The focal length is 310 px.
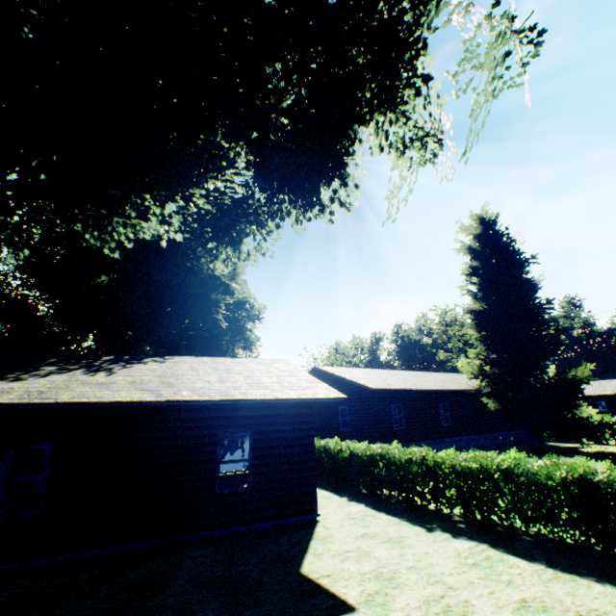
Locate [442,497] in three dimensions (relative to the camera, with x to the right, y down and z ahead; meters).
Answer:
(4.16, 5.85, 9.53)

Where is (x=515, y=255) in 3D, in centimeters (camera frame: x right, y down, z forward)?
(1736, -439, 2578)

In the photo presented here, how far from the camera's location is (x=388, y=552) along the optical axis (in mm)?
7156

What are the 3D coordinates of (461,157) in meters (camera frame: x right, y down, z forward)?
(5.20, -5.10, 10.43)

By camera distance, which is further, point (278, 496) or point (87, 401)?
point (278, 496)

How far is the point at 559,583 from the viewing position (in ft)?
18.5

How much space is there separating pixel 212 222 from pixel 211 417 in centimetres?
596

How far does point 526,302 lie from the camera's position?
2395 centimetres

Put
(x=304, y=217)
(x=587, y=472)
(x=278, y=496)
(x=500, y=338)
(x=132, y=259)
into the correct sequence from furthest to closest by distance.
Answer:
(x=500, y=338), (x=132, y=259), (x=304, y=217), (x=278, y=496), (x=587, y=472)

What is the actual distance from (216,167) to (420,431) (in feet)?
71.6

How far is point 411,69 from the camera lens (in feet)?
23.5

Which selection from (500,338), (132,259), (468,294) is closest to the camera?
(132,259)

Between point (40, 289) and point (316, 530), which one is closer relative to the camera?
point (316, 530)

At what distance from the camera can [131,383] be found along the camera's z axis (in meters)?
9.07

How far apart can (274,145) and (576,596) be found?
12.5m

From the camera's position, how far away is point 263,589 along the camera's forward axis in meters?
5.84

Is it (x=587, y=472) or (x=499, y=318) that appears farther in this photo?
(x=499, y=318)

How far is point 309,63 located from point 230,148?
3.48 meters

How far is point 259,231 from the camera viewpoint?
381 inches

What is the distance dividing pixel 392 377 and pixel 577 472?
17.1 m

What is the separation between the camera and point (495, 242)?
25.6 m

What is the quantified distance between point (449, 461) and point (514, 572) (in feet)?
11.4

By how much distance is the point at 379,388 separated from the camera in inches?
747
